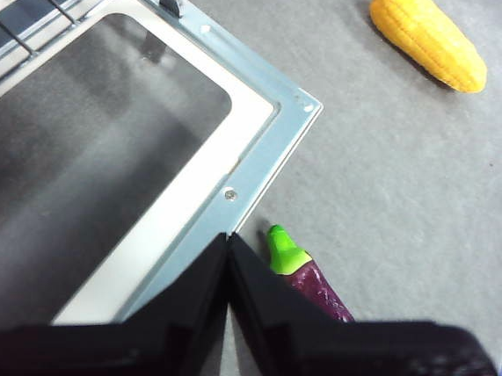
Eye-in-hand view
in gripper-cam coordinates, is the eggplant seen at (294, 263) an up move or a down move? down
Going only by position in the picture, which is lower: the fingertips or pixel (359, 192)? the fingertips
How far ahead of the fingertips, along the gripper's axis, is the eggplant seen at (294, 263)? 11.2 centimetres
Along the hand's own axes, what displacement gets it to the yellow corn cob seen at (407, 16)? right 15.6 centimetres, up 7.1 centimetres, forward 26.9 centimetres
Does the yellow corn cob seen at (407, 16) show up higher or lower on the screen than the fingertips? higher
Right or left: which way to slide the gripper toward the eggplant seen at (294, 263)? right
